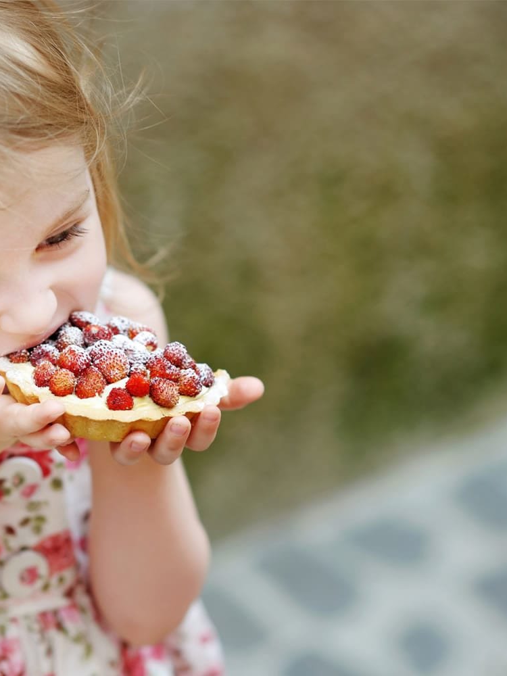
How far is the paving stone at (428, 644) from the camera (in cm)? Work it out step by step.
Edges: (406, 631), (440, 665)
True size ≈ 12.3 cm
Size in the image = √((440 - 406)² + (665 - 631)²) = 48 px
Focal length ≈ 1030 px
Depth = focal length · true size / size in the image = 1030 · 12.3 / 48 = 263.9 cm
